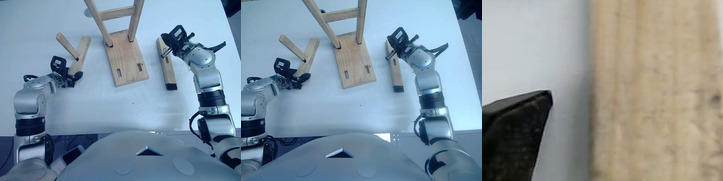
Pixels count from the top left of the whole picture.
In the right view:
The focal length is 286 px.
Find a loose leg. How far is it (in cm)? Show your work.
Pixel: (656, 109)
Edge pixels: (592, 50), (721, 50)
Size in pixels = 721 - 592 = 129 px
Real size: about 3.9 cm
Depth = focal length * real size / size in pixels = 286 * 3.9 / 129 = 8.6 cm
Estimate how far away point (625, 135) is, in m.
0.08
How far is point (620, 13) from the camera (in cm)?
8.9
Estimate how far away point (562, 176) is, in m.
0.09
